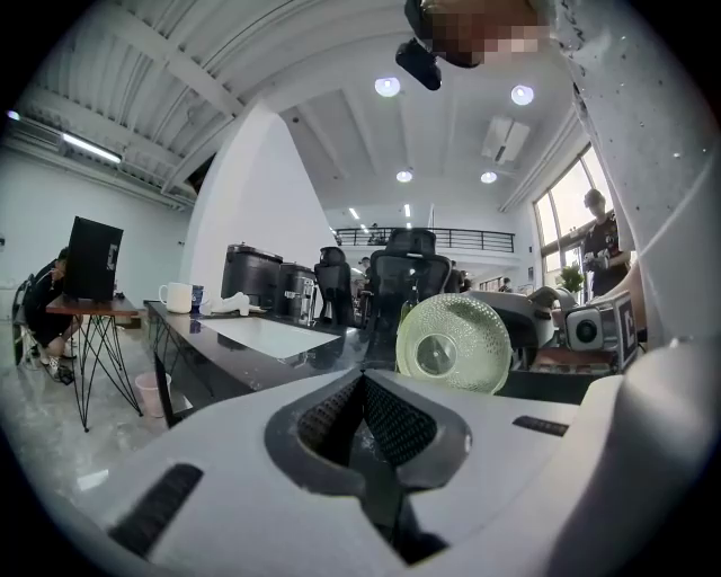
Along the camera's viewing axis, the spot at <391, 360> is 34.6 cm out.
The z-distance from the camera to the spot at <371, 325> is 113.5 cm.
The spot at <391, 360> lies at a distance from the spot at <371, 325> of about 79.5 cm.
